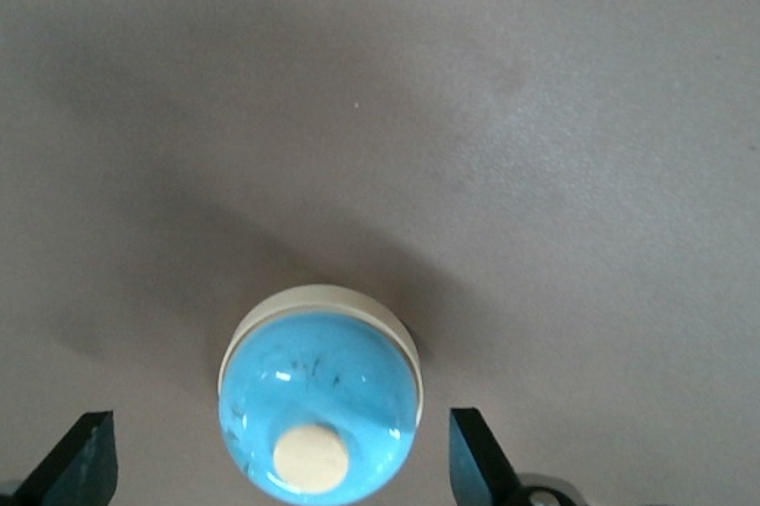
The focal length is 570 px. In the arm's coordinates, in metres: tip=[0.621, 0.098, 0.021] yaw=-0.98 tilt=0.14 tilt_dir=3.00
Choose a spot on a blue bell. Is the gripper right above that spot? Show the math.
Blue bell: at (318, 417)
Spot straight below the gripper: (282, 419)
Offset right in the image ≈ 0.012 m
Offset up in the image ≈ 0.010 m
Image right, in the arm's axes = (cos(yaw), sin(yaw)) = (cos(-0.98), sin(-0.98)) = (0.557, -0.830)
Image up, in the arm's axes = (-sin(yaw), cos(yaw)) = (0.830, 0.557)
Move = offset right · image right + offset up · image up = 0.012 · (0.557, -0.830) + 0.010 · (0.830, 0.557) = (0.015, -0.004) m
Goal = tip + move = (0.621, 0.098) + (0.015, -0.004) = (0.636, 0.094) m
Distance to move = √(0.015² + (-0.004)²) = 0.016 m
Lined up (within 0.02 m)? 0.016 < 0.02, so yes
